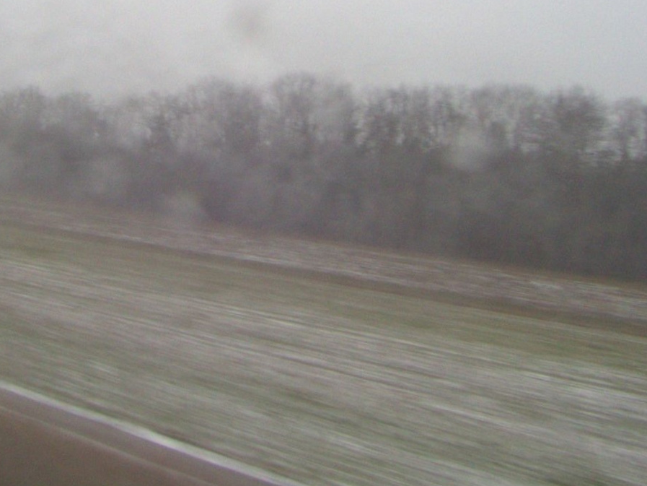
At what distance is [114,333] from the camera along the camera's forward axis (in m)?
23.7

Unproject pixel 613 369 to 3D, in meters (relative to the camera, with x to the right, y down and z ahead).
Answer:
(11.34, 4.80, 31.22)

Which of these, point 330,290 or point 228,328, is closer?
point 228,328

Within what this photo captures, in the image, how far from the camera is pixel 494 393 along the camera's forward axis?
2370 centimetres

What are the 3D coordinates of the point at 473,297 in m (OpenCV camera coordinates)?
(10.01, 3.52, 51.84)

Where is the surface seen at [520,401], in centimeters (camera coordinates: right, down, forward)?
(577, 458, 2308)

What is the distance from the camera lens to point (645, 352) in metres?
38.1

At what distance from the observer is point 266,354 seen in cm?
2422

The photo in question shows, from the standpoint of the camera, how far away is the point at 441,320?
39.4 m

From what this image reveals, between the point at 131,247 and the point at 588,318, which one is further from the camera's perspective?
the point at 131,247

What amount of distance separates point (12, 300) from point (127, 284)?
31.3 feet

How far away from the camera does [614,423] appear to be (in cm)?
2222

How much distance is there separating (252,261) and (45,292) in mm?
28488

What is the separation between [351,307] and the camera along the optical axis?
38.3 meters

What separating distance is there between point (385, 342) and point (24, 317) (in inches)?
562

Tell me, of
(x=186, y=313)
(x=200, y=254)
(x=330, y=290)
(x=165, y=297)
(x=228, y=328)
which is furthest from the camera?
(x=200, y=254)

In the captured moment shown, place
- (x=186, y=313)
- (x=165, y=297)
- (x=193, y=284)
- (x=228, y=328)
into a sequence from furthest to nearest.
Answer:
(x=193, y=284), (x=165, y=297), (x=186, y=313), (x=228, y=328)

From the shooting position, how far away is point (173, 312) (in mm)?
29628

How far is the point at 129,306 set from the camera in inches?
1159

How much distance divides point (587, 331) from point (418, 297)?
10155 mm

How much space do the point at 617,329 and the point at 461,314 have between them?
9.50m

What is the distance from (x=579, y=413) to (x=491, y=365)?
5729 millimetres

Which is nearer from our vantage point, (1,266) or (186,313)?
(186,313)
